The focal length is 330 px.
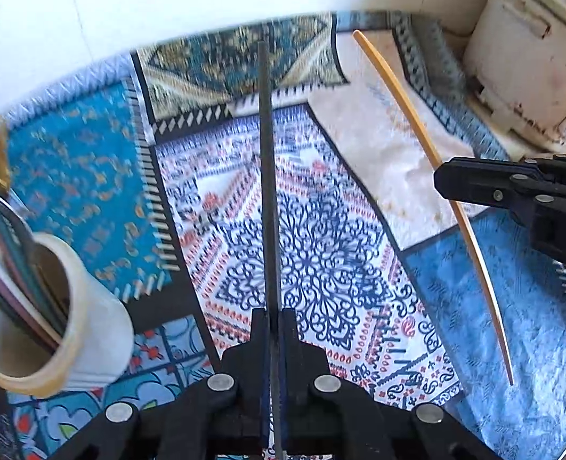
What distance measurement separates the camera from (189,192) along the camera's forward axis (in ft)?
0.93

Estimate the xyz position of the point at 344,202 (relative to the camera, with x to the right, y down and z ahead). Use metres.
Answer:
(0.055, -0.025, 0.289)

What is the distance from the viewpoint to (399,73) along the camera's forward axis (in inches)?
15.61

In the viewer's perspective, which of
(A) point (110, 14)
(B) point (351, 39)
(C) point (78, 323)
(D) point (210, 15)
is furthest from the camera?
(B) point (351, 39)

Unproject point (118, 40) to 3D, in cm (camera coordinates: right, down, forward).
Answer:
(-17.5, -20.5, 27.7)

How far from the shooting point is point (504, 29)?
297 millimetres

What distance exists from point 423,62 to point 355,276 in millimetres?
324

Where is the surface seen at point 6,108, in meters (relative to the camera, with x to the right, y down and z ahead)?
(-0.321, -0.145, 0.260)

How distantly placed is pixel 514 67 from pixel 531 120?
0.08m

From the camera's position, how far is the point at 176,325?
228 mm

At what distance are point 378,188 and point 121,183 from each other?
243 mm

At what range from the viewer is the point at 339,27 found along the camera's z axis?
361 mm

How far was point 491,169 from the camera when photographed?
0.12m

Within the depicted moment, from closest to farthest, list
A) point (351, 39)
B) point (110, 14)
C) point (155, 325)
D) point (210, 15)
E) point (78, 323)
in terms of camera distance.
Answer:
point (78, 323), point (155, 325), point (110, 14), point (210, 15), point (351, 39)

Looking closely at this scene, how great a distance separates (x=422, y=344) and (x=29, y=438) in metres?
0.34

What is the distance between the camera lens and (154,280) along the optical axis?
0.24 m

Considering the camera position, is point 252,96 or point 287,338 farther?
point 252,96

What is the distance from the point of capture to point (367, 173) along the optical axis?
0.31 metres

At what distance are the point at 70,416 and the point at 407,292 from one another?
0.963 ft

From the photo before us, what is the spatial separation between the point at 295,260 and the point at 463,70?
387 mm

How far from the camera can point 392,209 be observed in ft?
0.95

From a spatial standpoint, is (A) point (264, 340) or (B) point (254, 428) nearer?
(B) point (254, 428)

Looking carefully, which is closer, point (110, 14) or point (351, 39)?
point (110, 14)
